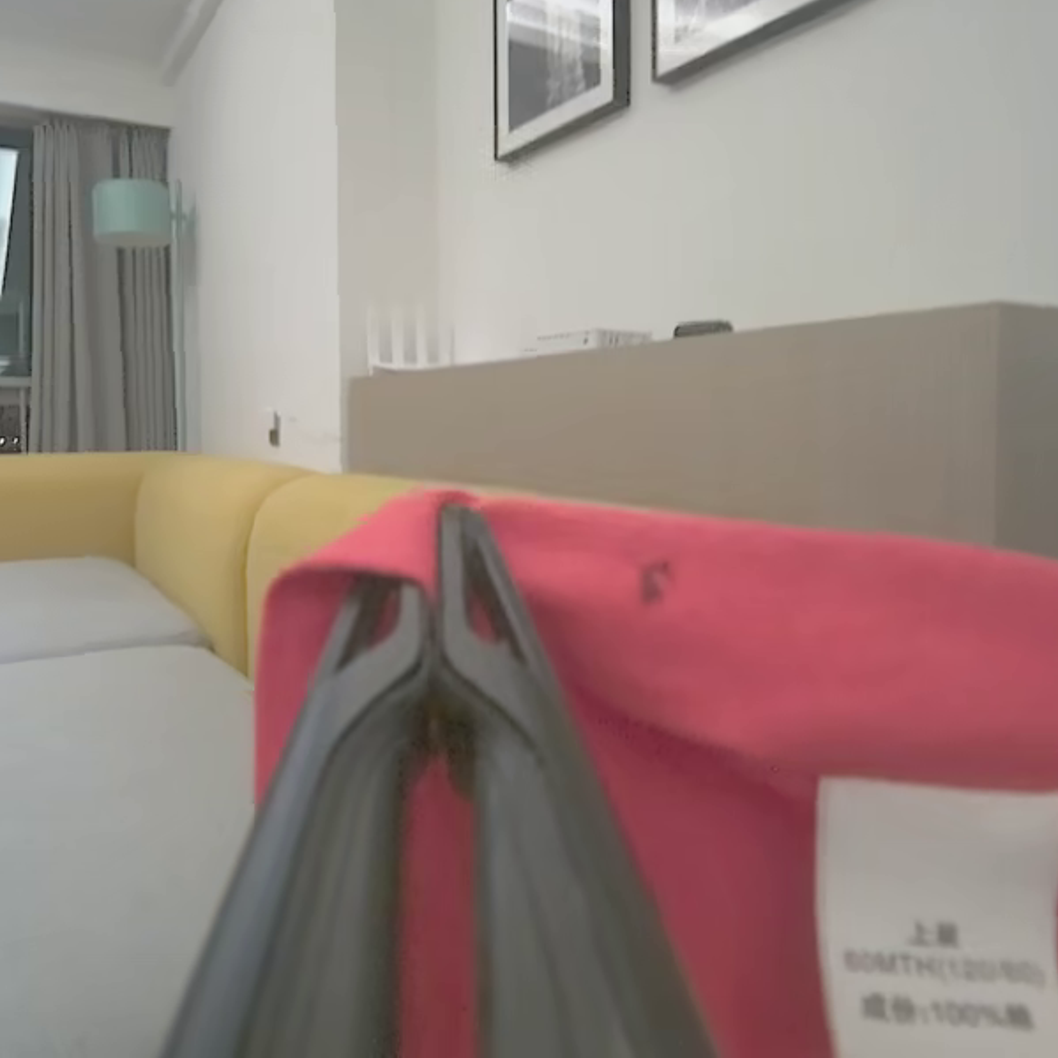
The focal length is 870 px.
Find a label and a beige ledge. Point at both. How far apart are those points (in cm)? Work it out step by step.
Label: pixel (945, 915), depth: about 9.6 cm
Beige ledge: pixel (758, 405), depth: about 101.0 cm
Offset in the image plane: about 35.1 cm
Depth offset = 101.0 - 9.6 = 91.4 cm
Distance = sqrt(offset in the image plane^2 + depth offset^2) = sqrt(35.1^2 + 91.4^2) = 97.9 cm
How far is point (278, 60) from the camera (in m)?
2.501
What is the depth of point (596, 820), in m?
0.065
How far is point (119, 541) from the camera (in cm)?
282.9
